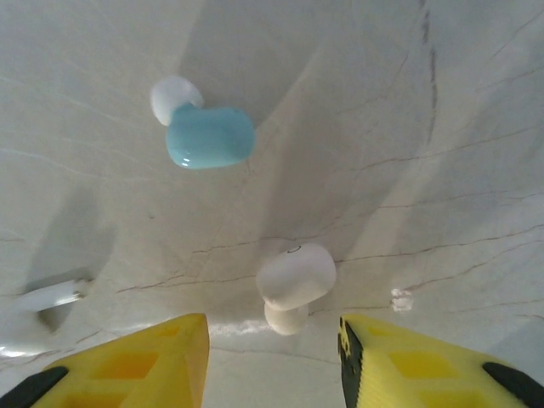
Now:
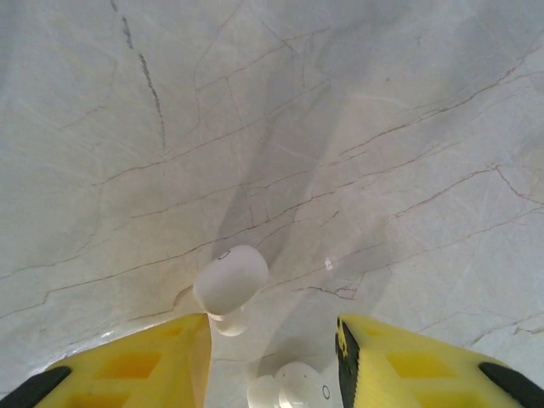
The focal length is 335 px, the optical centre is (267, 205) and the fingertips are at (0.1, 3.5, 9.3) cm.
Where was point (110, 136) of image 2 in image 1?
[381, 125]
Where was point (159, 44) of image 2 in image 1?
[453, 41]
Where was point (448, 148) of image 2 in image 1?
out of view
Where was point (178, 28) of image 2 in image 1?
[476, 27]
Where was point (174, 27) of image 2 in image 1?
[472, 26]
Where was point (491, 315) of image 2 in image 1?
out of view
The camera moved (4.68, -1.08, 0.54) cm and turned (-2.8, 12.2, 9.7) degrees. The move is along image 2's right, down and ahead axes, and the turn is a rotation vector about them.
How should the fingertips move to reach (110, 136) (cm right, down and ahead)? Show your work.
In image 1: (381, 125)
Lens distortion: small
With the camera's turn undone = (381, 125) rotated by (2.8, -12.2, -9.7) degrees = (291, 100)
Disparity in x = 291 − 110 = 181 px
Pixels from centre = 291 − 267 = 24 px
Depth = (focal length × move right − pixels from centre × move ahead) ÷ disparity = (335 × 4.68 − 24 × 0.54) ÷ 181 = (1567.8 − 12.96) ÷ 181 = 1554.84 ÷ 181 = 8.6 cm
Right of the camera = (x − centre x) × depth ÷ focal length = (110 − 267) × 8.6 ÷ 335 = -4.0 cm
Down from the camera = (y − centre y) × depth ÷ focal length = (136 − 205) × 8.6 ÷ 335 = -1.8 cm
Offset = (right, down, depth) − fingertips = (-4.0, -1.8, 8.6) − (0.1, 3.5, 9.3) = (-4.1, -5.3, -0.7) cm
Between the fingers? no
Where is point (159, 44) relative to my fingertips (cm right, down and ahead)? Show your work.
In image 1: (453, 41)
Lens distortion: small
With the camera's turn undone = (453, 41) rotated by (2.8, -12.2, -9.7) degrees = (343, 13)
Disparity in x = 343 − 159 = 184 px
Pixels from centre = 343 − 267 = 76 px
Depth = (focal length × move right − pixels from centre × move ahead) ÷ disparity = (335 × 4.68 − 76 × 0.54) ÷ 184 = (1567.8 − 41.04) ÷ 184 = 1526.76 ÷ 184 = 8.3 cm
Right of the camera = (x − centre x) × depth ÷ focal length = (159 − 267) × 8.3 ÷ 335 = -2.7 cm
Down from the camera = (y − centre y) × depth ÷ focal length = (44 − 205) × 8.3 ÷ 335 = -4.0 cm
Offset = (right, down, depth) − fingertips = (-2.7, -4.0, 8.3) − (0.1, 3.5, 9.3) = (-2.8, -7.5, -1.0) cm
Between the fingers? no
